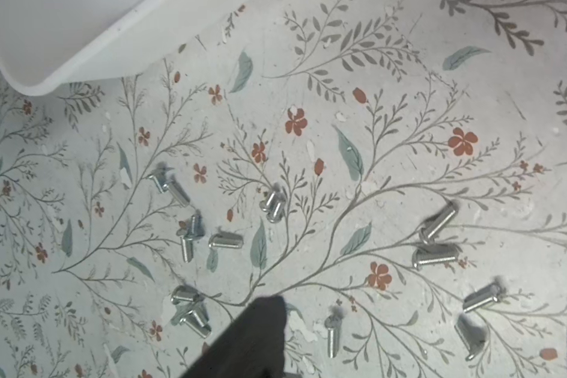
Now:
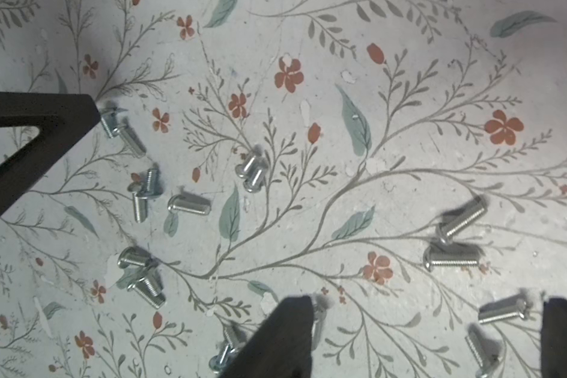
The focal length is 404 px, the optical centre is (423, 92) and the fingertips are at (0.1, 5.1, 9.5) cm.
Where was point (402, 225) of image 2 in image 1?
[394, 235]
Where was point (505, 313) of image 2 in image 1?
[483, 300]
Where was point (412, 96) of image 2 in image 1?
[391, 125]
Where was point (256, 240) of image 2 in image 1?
[280, 265]
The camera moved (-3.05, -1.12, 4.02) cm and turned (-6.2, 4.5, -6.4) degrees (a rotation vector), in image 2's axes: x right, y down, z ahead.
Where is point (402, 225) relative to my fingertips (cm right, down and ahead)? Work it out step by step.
In image 1: (394, 235)
Lens distortion: small
Corrected for the turn = (394, 235) rotated by (6.2, -4.5, 6.4) degrees = (350, 183)
Disparity in x = 350 - 402 = -52 px
Pixels from centre = 350 - 423 = -73 px
Depth = (focal length · move right - pixels from centre · move ahead) / disparity = (404 · (-3.05) - (-73) · 4.02) / (-52) = (-1232.2 - (-293.46)) / (-52) = -938.74 / (-52) = 18.1 cm
Right of the camera ≈ -0.9 cm
Down from the camera ≈ 5.5 cm
From the fingertips = (right, down, depth) - fingertips = (-0.9, 5.5, 18.1) - (0.1, 5.1, 9.5) = (-1.0, 0.4, 8.6) cm
Is that point where the fingertips would close? no
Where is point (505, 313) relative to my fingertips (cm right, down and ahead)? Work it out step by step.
In image 1: (483, 300)
Lens distortion: small
Corrected for the turn = (483, 300) rotated by (6.2, -4.5, 6.4) degrees = (429, 250)
Disparity in x = 429 - 505 = -76 px
Pixels from centre = 429 - 423 = 6 px
Depth = (focal length · move right - pixels from centre · move ahead) / disparity = (404 · (-3.05) - 6 · 4.02) / (-76) = (-1232.2 - 24.12) / (-76) = -1256.32 / (-76) = 16.5 cm
Right of the camera ≈ 3.4 cm
Down from the camera ≈ 8.5 cm
From the fingertips = (right, down, depth) - fingertips = (3.4, 8.5, 16.5) - (0.1, 5.1, 9.5) = (3.3, 3.4, 7.0) cm
Is that point where the fingertips would close? no
